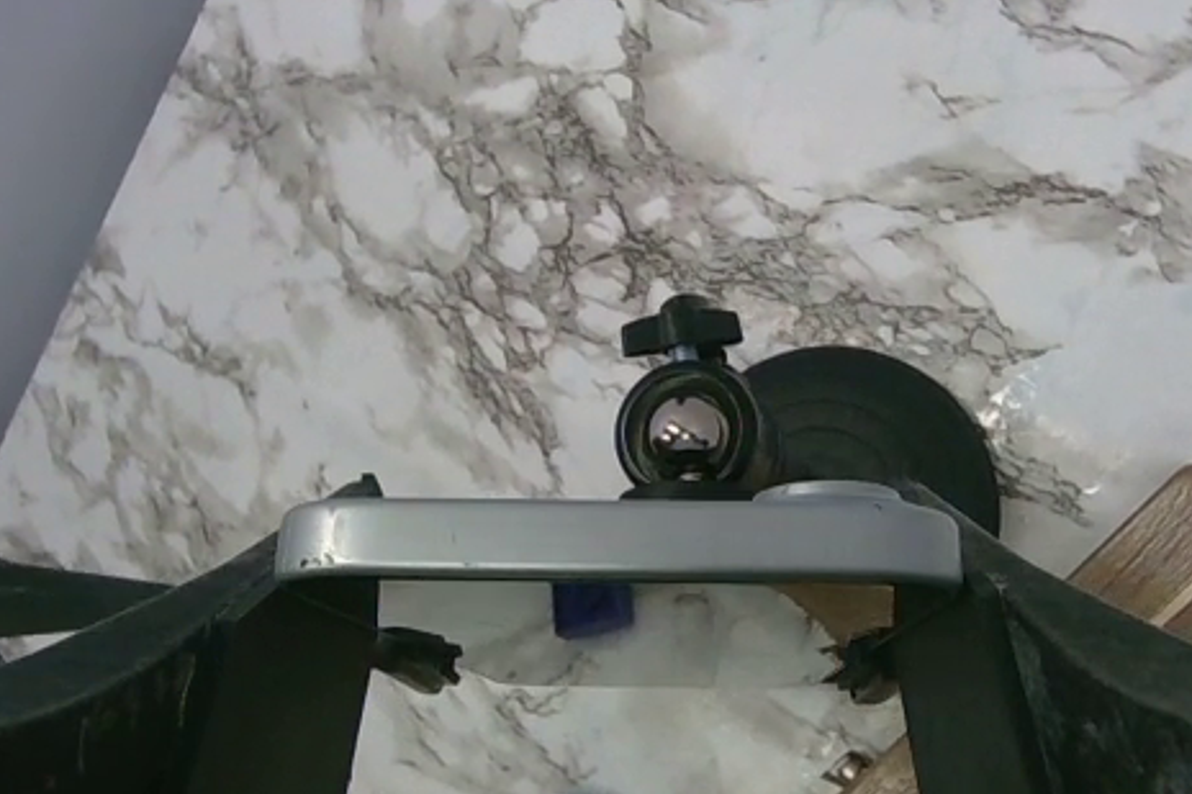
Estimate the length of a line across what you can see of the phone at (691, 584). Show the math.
Physical span ≈ 6.6 cm
Endpoints: (381, 584), (954, 584)
Apparent span = 954 - 381 = 573 px
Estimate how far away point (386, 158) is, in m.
0.491
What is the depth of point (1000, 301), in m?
0.341
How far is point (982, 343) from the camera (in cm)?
34.2
